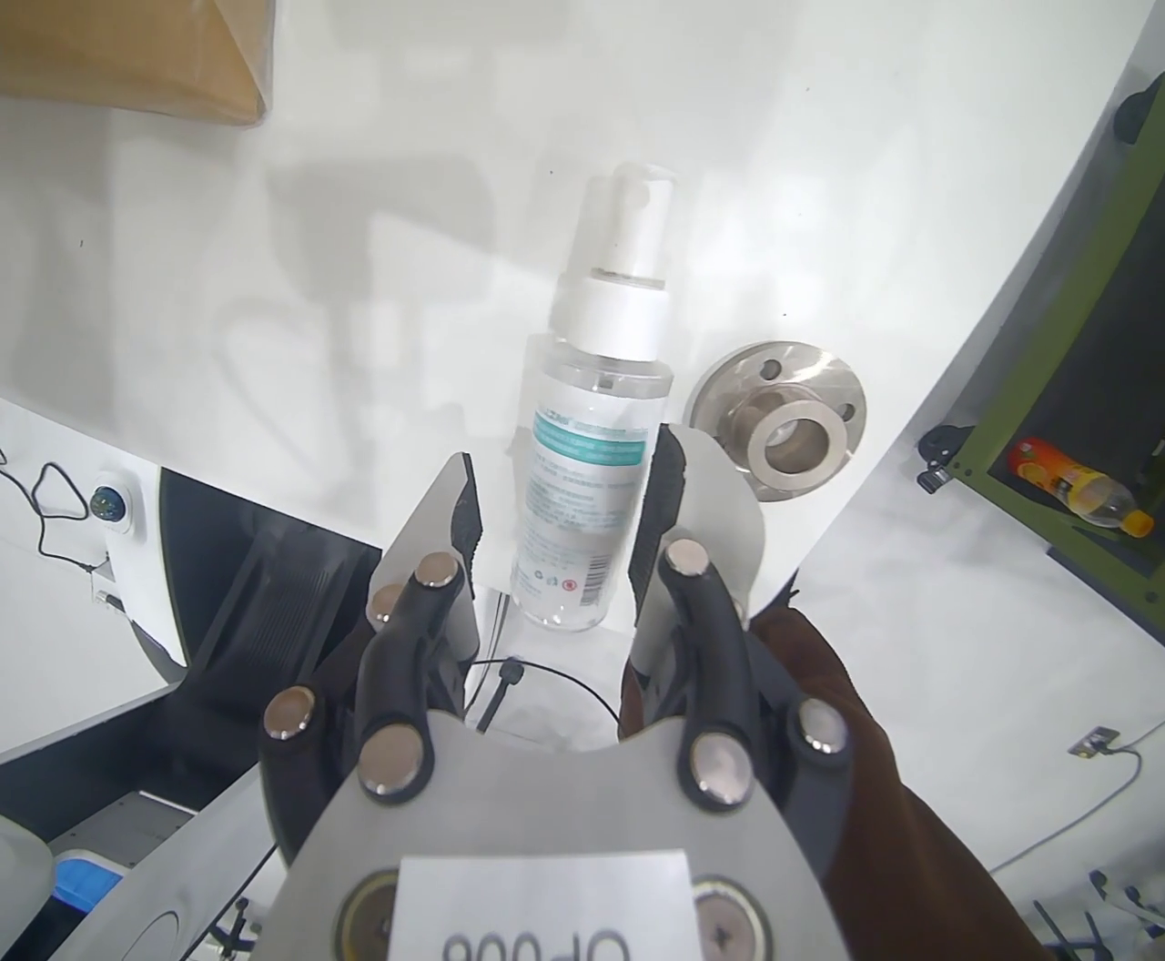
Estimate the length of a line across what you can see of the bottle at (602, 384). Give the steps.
True size ≈ 13.5 cm
Edges: (541, 623), (658, 169)
Size in pixels = √((658 − 541)² + (623 − 169)²) = 469 px
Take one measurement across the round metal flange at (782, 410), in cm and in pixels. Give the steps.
True size ≈ 4.9 cm
Edges: (732, 356), (838, 471)
Size in pixels = √((838 − 732)² + (471 − 356)²) = 156 px
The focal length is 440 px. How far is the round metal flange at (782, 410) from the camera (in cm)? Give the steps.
Distance = focal length × true size ÷ size in pixels = 440 × 4.9 ÷ 156 = 13.8 cm
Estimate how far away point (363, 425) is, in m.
0.171
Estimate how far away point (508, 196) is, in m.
0.131
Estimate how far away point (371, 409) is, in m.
0.167
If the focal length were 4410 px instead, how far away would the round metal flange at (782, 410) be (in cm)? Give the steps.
Distance = focal length × true size ÷ size in pixels = 4410 × 4.9 ÷ 156 = 138.5 cm
